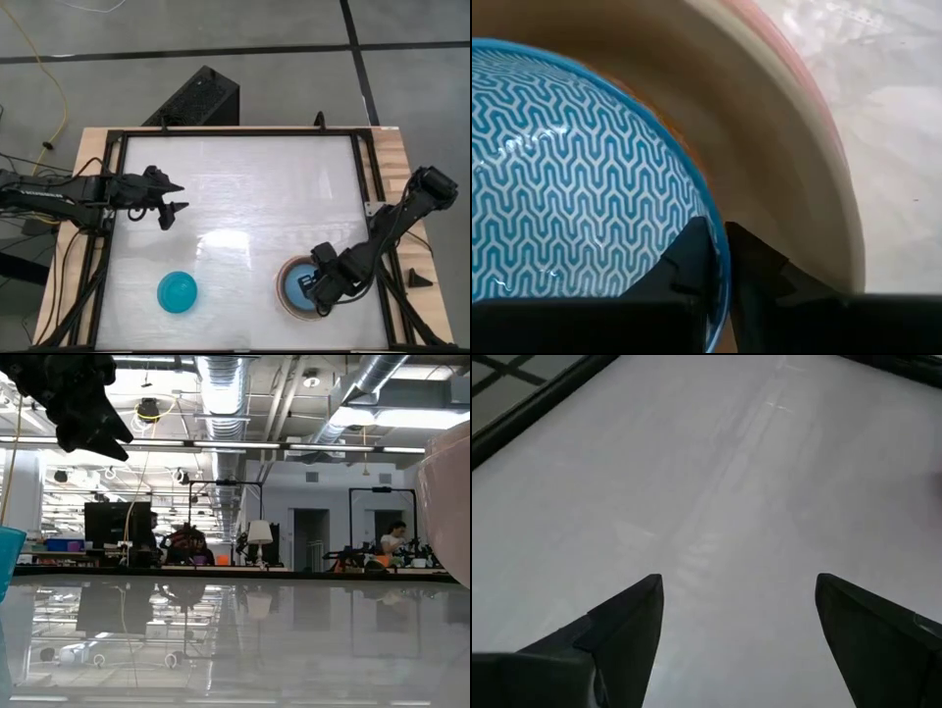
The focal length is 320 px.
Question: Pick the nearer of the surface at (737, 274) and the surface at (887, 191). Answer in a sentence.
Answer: Between the surface at (887, 191) and the surface at (737, 274), the nearer to the camera turns out to be the surface at (737, 274).

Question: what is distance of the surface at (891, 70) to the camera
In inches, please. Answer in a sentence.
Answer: Along the camera's viewing axis, the surface at (891, 70) is 6.6 inches out.

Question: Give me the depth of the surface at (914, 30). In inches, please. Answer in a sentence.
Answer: The camera depth at the surface at (914, 30) is 6.5 inches.

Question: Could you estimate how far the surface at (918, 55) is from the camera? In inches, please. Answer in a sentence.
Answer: From where the picture was taken, the surface at (918, 55) is about 6.6 inches away.

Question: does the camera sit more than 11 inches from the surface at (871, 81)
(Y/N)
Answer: N.

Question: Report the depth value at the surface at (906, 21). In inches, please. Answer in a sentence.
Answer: The surface at (906, 21) sits 6.4 inches from the camera.

